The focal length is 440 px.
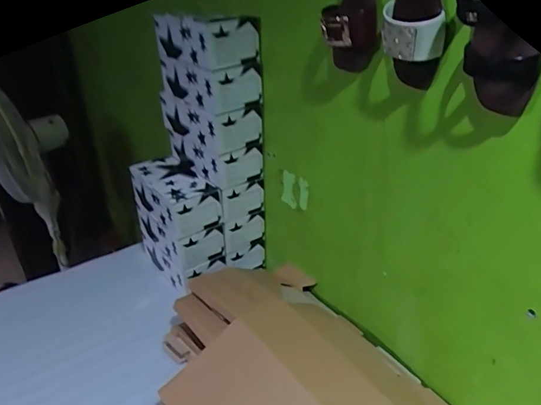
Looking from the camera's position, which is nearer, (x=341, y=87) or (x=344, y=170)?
(x=341, y=87)

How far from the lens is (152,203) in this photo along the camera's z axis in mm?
1121

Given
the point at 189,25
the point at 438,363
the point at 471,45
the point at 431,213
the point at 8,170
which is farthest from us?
the point at 8,170

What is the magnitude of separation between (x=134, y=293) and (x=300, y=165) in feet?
1.775

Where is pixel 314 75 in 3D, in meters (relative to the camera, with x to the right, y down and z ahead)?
(0.083, -0.243, 0.849)

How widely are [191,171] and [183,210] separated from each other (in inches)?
6.94

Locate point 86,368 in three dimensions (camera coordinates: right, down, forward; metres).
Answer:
(-0.390, 0.350, 0.936)

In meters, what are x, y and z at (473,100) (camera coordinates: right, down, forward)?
(0.271, -0.137, 0.592)

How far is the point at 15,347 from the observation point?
0.975 meters

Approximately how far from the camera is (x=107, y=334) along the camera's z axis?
1022mm

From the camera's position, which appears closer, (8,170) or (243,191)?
(243,191)

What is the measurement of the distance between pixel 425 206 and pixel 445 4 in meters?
0.309

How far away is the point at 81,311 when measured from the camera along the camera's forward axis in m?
1.047

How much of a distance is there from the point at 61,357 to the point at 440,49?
92.5 cm

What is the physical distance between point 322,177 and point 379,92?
0.269 metres

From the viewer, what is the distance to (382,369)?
82.2cm

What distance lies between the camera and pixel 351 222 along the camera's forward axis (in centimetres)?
92.2

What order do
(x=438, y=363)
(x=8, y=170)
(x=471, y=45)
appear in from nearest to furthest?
(x=471, y=45), (x=438, y=363), (x=8, y=170)

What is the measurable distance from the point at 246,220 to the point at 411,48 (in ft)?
2.153

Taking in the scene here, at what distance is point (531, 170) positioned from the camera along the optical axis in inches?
22.25

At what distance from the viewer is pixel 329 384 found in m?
0.751

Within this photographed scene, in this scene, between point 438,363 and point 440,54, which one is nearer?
point 440,54

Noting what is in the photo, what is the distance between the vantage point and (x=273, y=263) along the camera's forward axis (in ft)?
3.965
